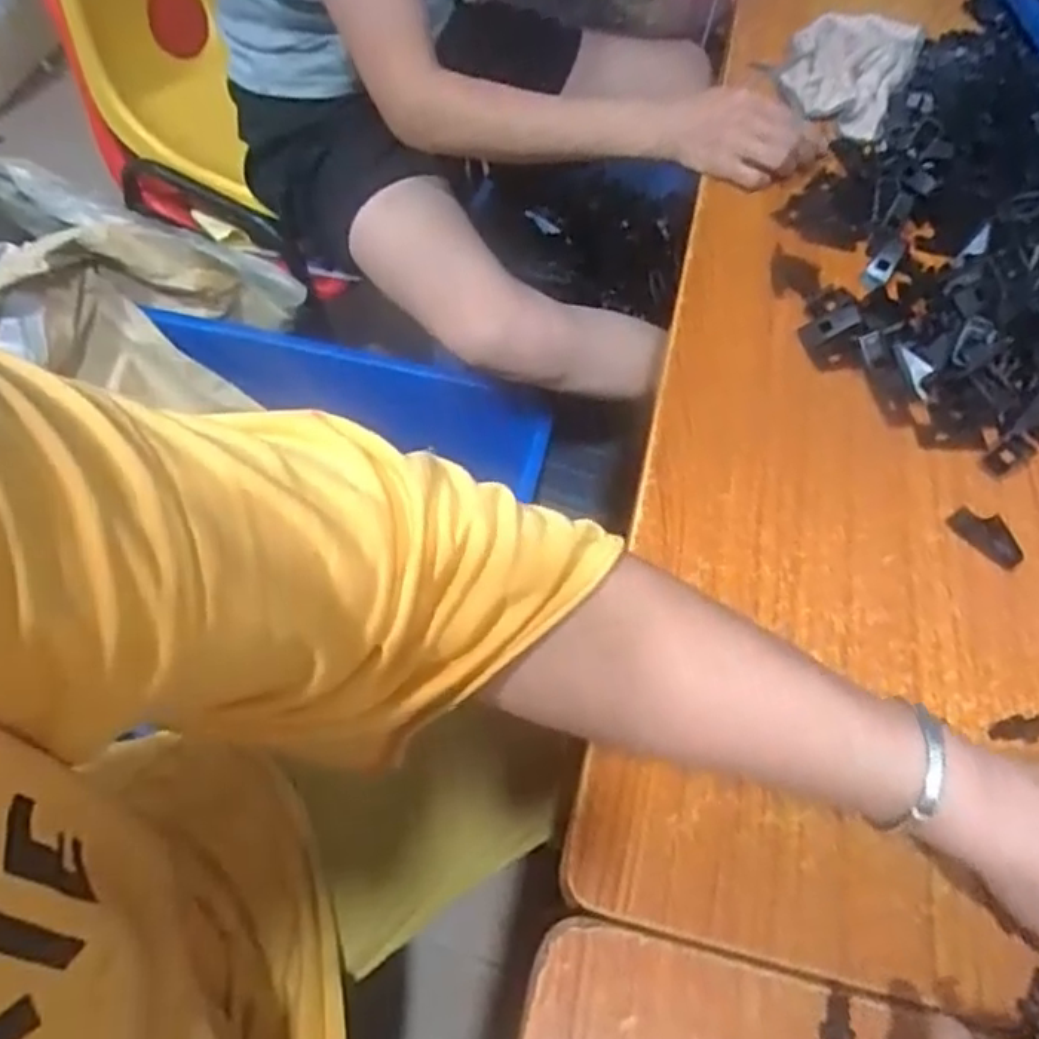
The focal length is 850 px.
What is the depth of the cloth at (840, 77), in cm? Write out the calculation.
Endpoints: (898, 20), (838, 135)
Actual span ≈ 11.7 cm
Span in the image = √((898 - 838)² + (135 - 20)²) = 130 px
Distance from the camera = focal length × actual span / span in the image = 850 × 11.7 / 130 = 76.5 cm
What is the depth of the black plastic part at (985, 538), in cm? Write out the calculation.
Endpoints: (954, 511), (1023, 560)
Actual span ≈ 4.8 cm
Span in the image = √((1023 - 954)² + (560 - 511)²) = 85 px
Distance from the camera = focal length × actual span / span in the image = 850 × 4.8 / 85 = 48.0 cm
